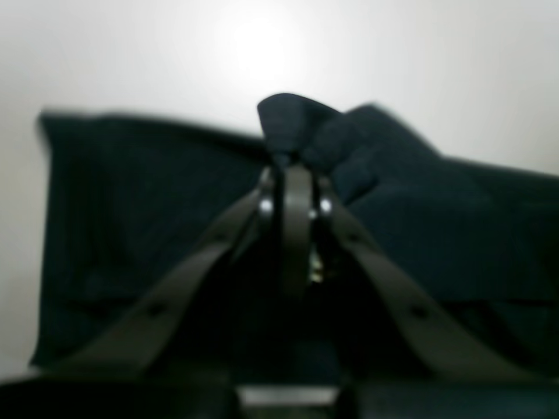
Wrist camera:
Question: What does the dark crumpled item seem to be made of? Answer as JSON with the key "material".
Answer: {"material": "fabric"}

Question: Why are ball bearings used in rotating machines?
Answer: They reduce friction between the moving parts so that they turn smoothly.

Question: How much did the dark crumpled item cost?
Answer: Can't tell from the photo

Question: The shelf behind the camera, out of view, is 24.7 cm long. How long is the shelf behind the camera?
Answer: 24.7 cm

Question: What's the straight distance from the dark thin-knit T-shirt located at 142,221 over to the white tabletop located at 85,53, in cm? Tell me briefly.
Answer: roughly 11.0 cm

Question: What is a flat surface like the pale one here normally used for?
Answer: Putting things on

